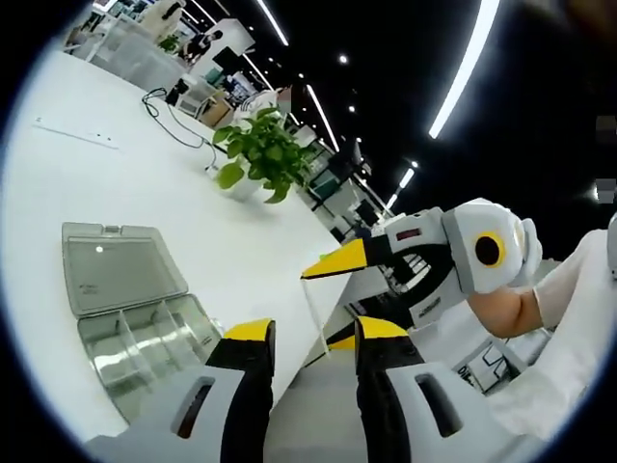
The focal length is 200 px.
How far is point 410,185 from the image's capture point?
14.925 feet

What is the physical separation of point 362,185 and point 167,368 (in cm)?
573.0

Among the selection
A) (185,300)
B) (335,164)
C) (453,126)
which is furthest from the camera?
(453,126)

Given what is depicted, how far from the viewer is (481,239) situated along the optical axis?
110mm

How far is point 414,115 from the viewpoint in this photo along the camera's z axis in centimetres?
281.5

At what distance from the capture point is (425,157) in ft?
11.11

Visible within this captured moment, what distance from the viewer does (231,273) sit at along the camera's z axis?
373 millimetres

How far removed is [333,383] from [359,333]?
0.26 meters

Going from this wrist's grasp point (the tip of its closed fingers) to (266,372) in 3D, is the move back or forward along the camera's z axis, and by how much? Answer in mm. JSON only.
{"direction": "back", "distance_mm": 50}

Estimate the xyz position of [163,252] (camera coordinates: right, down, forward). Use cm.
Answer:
(-20.9, 3.1, 22.5)

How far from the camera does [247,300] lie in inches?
13.96

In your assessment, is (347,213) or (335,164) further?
(347,213)

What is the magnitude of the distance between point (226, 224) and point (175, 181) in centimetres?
17.3

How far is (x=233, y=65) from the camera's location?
249.9 cm

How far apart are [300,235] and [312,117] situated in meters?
5.21

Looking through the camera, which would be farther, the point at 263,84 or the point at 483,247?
the point at 263,84

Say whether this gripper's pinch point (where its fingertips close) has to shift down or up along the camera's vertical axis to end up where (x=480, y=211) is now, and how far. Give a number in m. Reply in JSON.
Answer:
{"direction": "up", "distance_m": 0.072}

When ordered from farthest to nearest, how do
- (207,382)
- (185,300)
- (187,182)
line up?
(187,182) → (185,300) → (207,382)

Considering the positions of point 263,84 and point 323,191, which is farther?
point 263,84

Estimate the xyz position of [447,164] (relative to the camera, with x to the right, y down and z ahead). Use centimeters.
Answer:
(245.3, -119.7, 297.6)

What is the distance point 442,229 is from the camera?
0.15 metres

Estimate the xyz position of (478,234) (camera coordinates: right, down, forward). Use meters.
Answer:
(0.121, 0.004, 0.113)

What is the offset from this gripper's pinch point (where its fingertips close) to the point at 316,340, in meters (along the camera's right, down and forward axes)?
(0.004, 0.203, 0.313)

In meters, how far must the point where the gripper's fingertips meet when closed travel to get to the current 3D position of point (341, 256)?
0.05

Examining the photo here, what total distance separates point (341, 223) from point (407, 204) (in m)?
1.90

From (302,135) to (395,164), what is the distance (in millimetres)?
2632

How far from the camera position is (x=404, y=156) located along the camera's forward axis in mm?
3931
